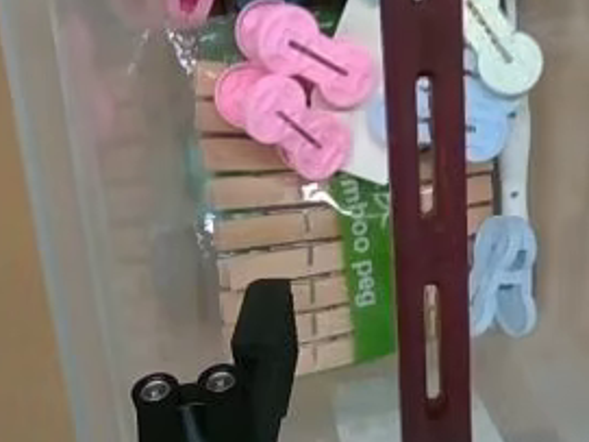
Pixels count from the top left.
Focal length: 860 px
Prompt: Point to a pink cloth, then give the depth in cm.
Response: Not in frame.

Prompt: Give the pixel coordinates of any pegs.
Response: (316, 51)

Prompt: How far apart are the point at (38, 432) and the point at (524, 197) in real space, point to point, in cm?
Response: 24.6 cm.

